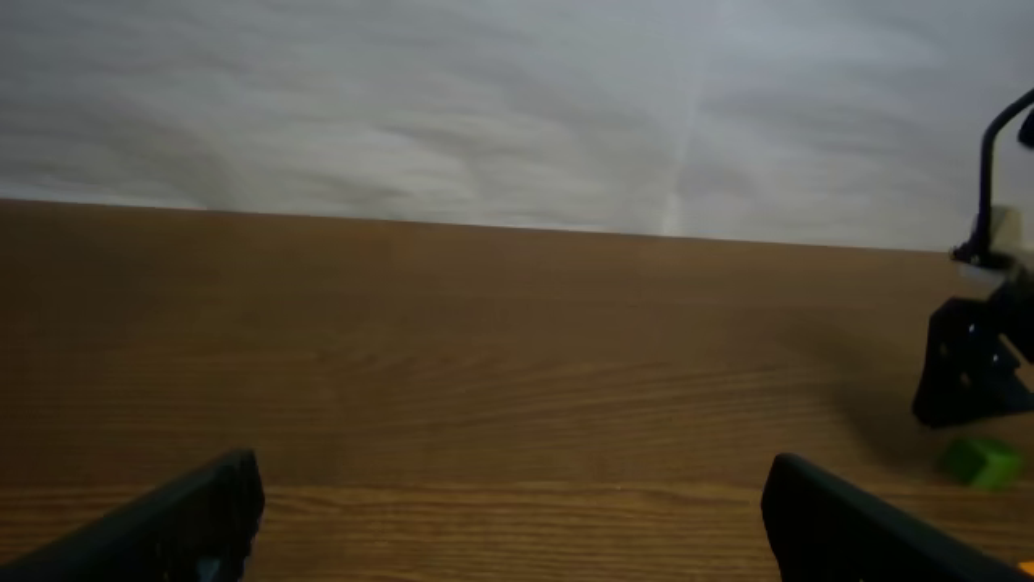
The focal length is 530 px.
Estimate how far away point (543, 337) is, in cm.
44.5
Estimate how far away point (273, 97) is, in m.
0.556
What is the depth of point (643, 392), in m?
0.393
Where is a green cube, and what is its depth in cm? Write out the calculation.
Pixel: (981, 461)
Opposite edges: (981, 438), (981, 489)
Apparent size = 489 - 438 = 51 px
True size ≈ 3.2 cm
Depth = focal length × true size / apparent size = 530 × 3.2 / 51 = 33.3 cm
